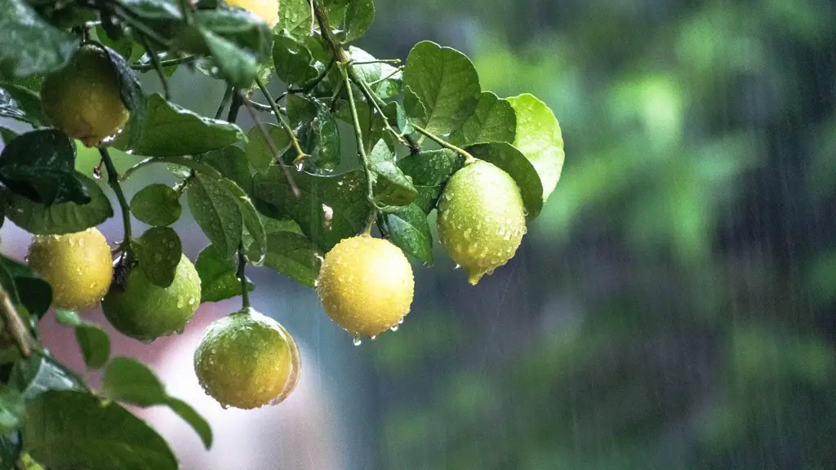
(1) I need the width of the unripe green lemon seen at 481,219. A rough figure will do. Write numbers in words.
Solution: Two inches.
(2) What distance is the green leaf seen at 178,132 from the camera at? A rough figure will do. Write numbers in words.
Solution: Twenty-seven inches.
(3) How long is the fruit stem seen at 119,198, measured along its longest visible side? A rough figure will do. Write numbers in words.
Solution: Two inches.
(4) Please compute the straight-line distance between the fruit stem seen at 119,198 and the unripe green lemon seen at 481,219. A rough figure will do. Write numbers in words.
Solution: Eight inches.
